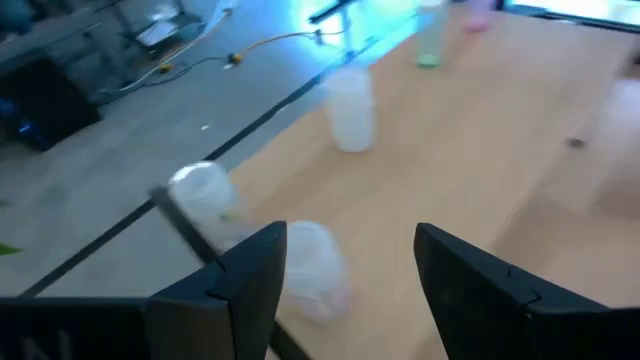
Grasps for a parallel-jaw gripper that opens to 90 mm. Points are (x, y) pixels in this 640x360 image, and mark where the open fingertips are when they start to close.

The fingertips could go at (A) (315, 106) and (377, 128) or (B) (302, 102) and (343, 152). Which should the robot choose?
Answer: A

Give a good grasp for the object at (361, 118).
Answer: [[314, 117], [384, 106]]

